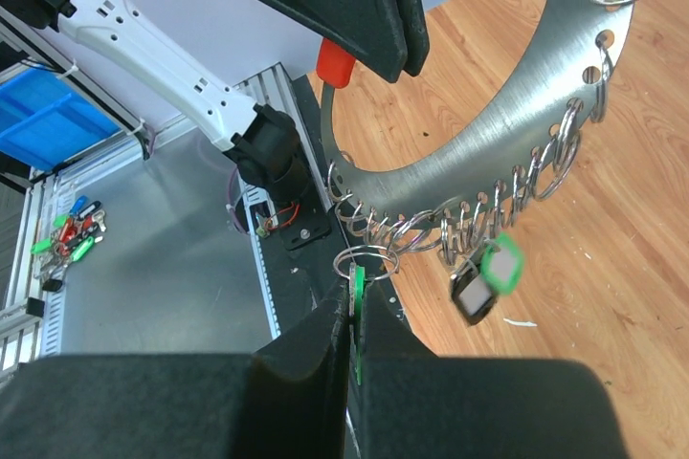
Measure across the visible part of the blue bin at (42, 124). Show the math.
Real size ≈ 17.9 cm
Edge pixels: (15, 79), (62, 161)
Size in the image = √((62 - 15)² + (161 - 79)²) = 95 px
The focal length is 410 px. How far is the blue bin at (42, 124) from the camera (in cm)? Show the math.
Depth = focal length × real size / size in the image = 410 × 17.9 / 95 = 77.3 cm
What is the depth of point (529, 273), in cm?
45.8
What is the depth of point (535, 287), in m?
0.45
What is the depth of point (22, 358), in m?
0.62
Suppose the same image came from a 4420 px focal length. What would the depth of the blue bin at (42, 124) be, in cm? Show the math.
Depth = focal length × real size / size in the image = 4420 × 17.9 / 95 = 832.8 cm
